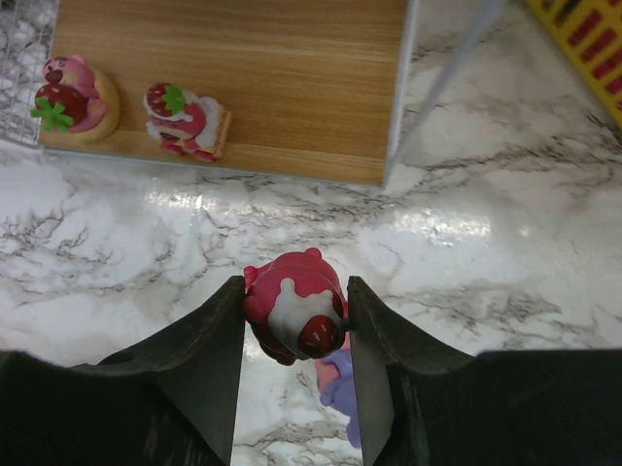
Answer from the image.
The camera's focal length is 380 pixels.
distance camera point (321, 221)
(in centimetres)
30.6 cm
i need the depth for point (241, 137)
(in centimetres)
30.1 cm
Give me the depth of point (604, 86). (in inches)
10.4 in
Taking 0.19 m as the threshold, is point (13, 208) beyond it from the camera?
Yes
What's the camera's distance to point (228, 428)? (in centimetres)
9.9 cm
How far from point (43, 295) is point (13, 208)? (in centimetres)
8.3 cm
